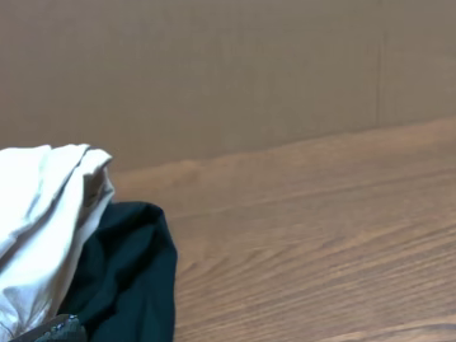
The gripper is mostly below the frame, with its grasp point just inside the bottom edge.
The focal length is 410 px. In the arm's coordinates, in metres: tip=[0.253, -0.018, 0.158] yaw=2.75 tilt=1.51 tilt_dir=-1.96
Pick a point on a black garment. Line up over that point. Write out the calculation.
Black garment: pixel (120, 299)
Spot straight below the gripper: below the picture
Error right in the picture ≈ -0.148 m
Error up in the picture ≈ 0.181 m
Picture right, in the arm's axes = (cos(yaw), sin(yaw)) = (cos(2.75), sin(2.75)) = (-0.924, 0.382)
Picture up, in the arm's axes = (-sin(yaw), cos(yaw)) = (-0.382, -0.924)
Move = error right × picture right + error up × picture up = -0.148 × (-0.924, 0.382) + 0.181 × (-0.382, -0.924) = (0.068, -0.224) m
New position = tip + move = (0.253, -0.018) + (0.068, -0.224) = (0.321, -0.242) m
Length of the move = √(0.068² + (-0.224)²) = 0.234 m
Lined up before moving (within 0.02 m)? 0.234 ≥ 0.02, so no
